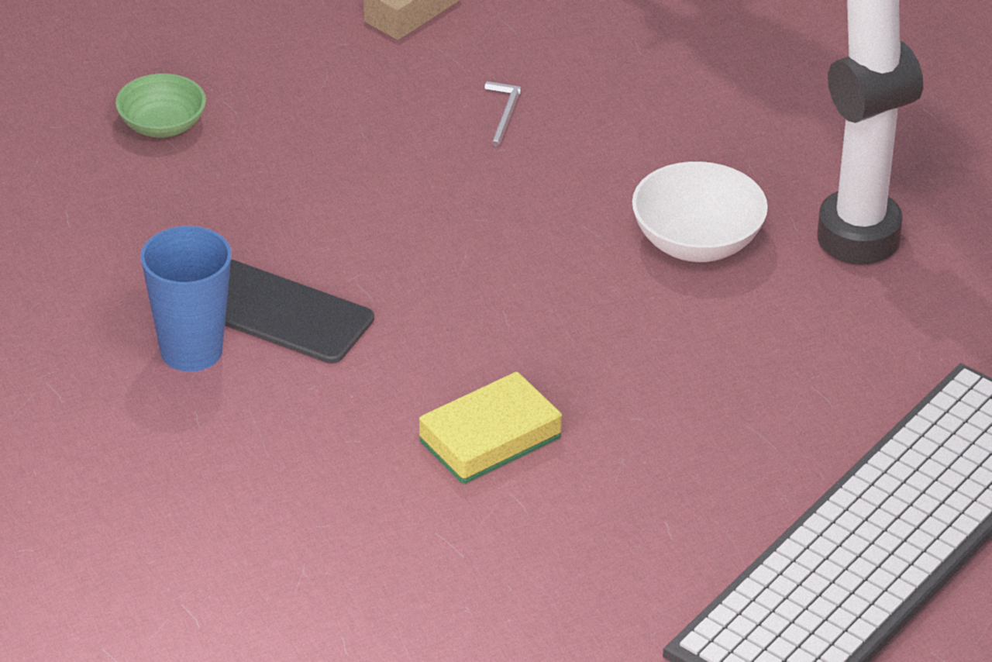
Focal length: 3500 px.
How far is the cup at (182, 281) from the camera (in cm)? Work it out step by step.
Real size ≈ 12.4 cm
Edge pixels: (175, 368), (188, 226)
Size in pixels = √((188 − 175)² + (368 − 226)²) = 143 px
Distance = focal length × real size ÷ size in pixels = 3500 × 12.4 ÷ 143 = 303.5 cm
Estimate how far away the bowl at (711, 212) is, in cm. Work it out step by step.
Real size ≈ 11.8 cm
Edge pixels: (634, 212), (766, 212)
Size in pixels = 766 − 634 = 132 px
Distance = focal length × real size ÷ size in pixels = 3500 × 11.8 ÷ 132 = 312.9 cm
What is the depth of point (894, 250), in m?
3.138
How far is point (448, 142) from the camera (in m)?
3.255
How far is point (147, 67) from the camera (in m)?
3.334
